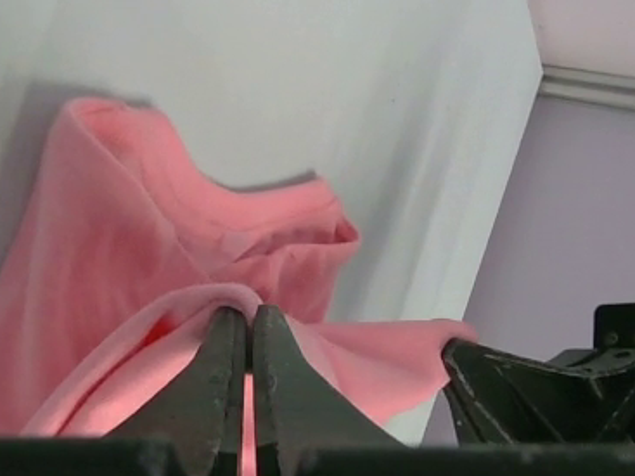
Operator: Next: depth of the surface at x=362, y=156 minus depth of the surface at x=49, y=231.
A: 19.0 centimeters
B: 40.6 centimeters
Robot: A
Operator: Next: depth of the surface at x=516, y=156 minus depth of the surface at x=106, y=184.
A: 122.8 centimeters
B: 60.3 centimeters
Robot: B
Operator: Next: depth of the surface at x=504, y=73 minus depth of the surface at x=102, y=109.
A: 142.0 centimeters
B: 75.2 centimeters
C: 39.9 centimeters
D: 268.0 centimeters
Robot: C
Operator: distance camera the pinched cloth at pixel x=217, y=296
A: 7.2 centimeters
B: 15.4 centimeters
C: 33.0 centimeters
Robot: B
